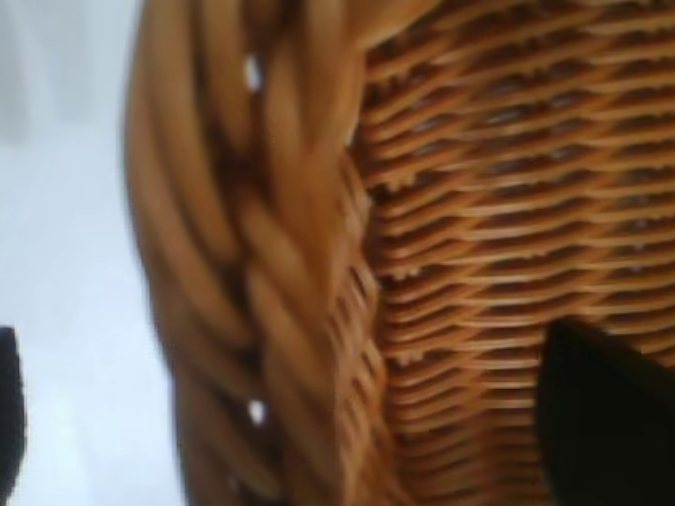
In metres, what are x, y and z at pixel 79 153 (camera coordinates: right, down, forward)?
(-0.049, -0.019, 0.154)

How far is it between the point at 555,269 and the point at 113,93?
8.9 cm

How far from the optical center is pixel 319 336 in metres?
0.079

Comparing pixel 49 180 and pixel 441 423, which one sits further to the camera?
pixel 441 423

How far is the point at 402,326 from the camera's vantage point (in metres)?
0.163

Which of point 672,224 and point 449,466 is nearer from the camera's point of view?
point 672,224

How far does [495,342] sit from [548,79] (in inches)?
2.10

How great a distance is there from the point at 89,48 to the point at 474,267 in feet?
0.269

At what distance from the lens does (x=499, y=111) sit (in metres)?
0.146

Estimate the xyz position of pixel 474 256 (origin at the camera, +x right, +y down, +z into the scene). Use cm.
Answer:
(2.6, 0.1, 15.8)

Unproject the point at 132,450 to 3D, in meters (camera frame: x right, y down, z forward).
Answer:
(-0.046, 0.044, 0.186)

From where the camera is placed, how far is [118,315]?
0.557 ft

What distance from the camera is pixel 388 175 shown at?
0.147 metres

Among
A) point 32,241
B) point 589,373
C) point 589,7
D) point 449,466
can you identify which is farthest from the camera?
point 449,466

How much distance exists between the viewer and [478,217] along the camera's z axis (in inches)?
6.09

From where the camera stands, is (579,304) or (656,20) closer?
(656,20)

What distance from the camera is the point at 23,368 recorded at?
171 millimetres

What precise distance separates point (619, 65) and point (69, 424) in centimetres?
13.2

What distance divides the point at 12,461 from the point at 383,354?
2.88 inches

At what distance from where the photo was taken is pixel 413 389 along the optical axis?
6.73 inches

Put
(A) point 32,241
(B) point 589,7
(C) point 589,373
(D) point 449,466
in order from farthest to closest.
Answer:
(D) point 449,466, (A) point 32,241, (B) point 589,7, (C) point 589,373

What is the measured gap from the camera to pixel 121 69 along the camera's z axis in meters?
0.149
